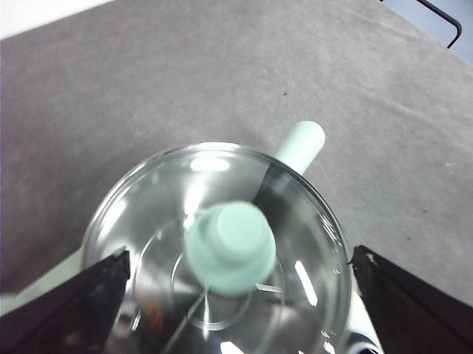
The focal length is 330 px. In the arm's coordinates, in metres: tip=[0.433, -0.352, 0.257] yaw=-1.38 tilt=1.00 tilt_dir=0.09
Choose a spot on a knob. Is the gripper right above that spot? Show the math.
Knob: pixel (230, 247)
Going straight down, the gripper lands at: (218, 320)
Error right in the image ≈ -0.001 m
Error up in the image ≈ 0.020 m
Image right, in the arm's axes = (cos(yaw), sin(yaw)) = (cos(-1.38), sin(-1.38)) = (0.190, -0.982)
Image up, in the arm's axes = (-sin(yaw), cos(yaw)) = (0.982, 0.190)
Move = error right * image right + error up * image up = -0.001 * (0.190, -0.982) + 0.020 * (0.982, 0.190) = (0.019, 0.005) m
Target = tip + move = (0.433, -0.352) + (0.019, 0.005) = (0.452, -0.347) m
Distance to move = sqrt(0.019^2 + 0.005^2) = 0.01965 m
Lined up (within 0.02 m)? 0.01965 < 0.02, so yes
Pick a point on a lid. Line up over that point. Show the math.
Lid: pixel (215, 251)
Going straight down, the gripper lands at: (218, 320)
Error right in the image ≈ -0.007 m
Error up in the image ≈ 0.020 m
Image right, in the arm's axes = (cos(yaw), sin(yaw)) = (cos(-1.38), sin(-1.38)) = (0.190, -0.982)
Image up, in the arm's axes = (-sin(yaw), cos(yaw)) = (0.982, 0.190)
Move = error right * image right + error up * image up = -0.007 * (0.190, -0.982) + 0.020 * (0.982, 0.190) = (0.018, 0.011) m
Target = tip + move = (0.433, -0.352) + (0.018, 0.011) = (0.451, -0.341) m
Distance to move = sqrt(0.018^2 + 0.011^2) = 0.021 m
Lined up to begin with (within 0.02 m)? 0.021 >= 0.02, so no
